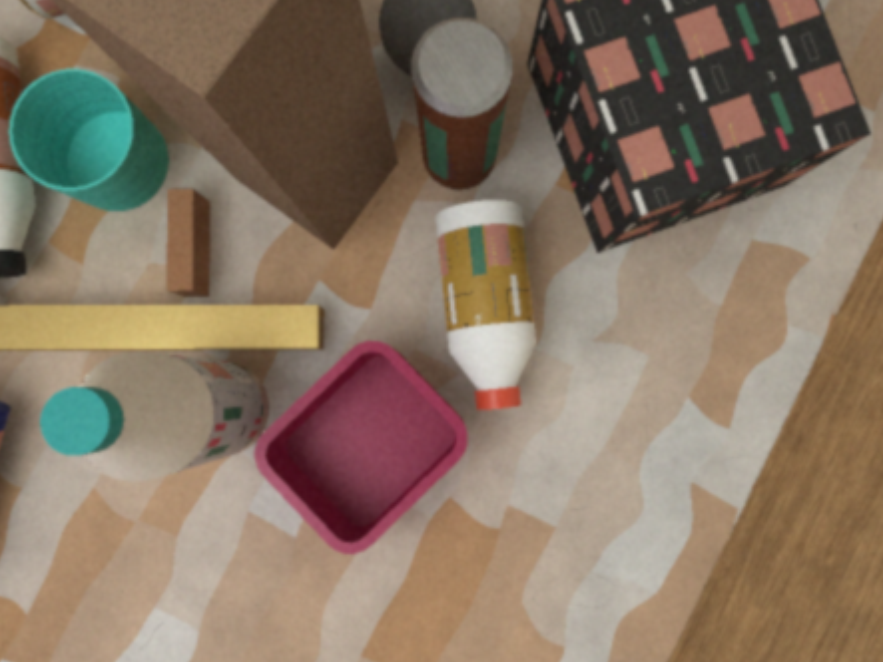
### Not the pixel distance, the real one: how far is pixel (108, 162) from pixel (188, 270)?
Approximately 4.5 in.

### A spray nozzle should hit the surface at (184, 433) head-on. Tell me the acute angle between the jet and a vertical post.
Approximately 61°.

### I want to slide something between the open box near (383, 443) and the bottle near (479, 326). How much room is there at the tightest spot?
Approximately 0.5 in.

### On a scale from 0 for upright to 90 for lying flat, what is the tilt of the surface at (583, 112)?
Approximately 0°.

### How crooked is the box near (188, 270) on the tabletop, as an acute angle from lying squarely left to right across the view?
Approximately 89°.

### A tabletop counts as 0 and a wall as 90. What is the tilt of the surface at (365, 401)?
Approximately 0°.

